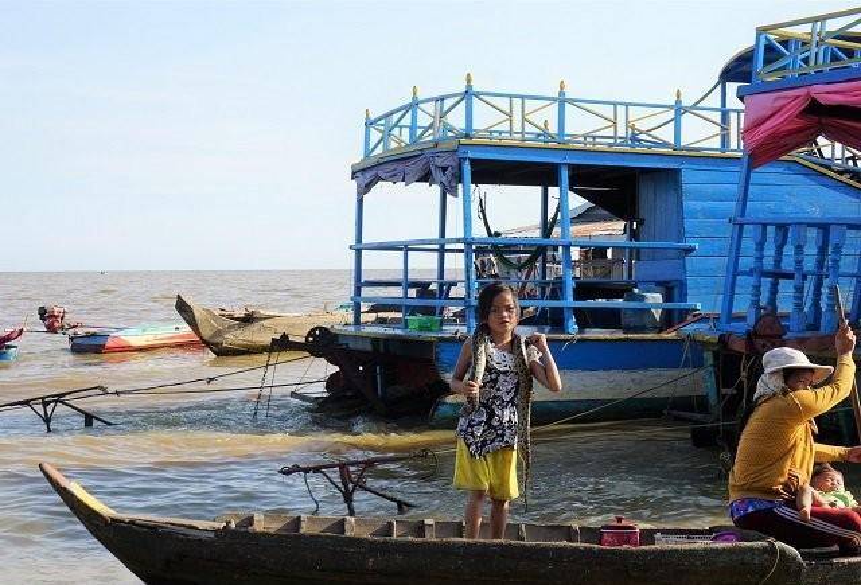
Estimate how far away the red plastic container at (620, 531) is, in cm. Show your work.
Endpoints: (600, 531), (640, 531)
Real size ≈ 21.1 cm
Apparent size = 640 - 600 = 40 px
Focal length ≈ 1050 px
Distance = focal length × real size / apparent size = 1050 × 21.1 / 40 = 553.9 cm
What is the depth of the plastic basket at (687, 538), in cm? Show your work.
Endpoints: (653, 538), (714, 539)
Real size ≈ 32.4 cm
Apparent size = √((714 - 653)² + (539 - 538)²) = 61 px
Distance = focal length × real size / apparent size = 1050 × 32.4 / 61 = 557.7 cm
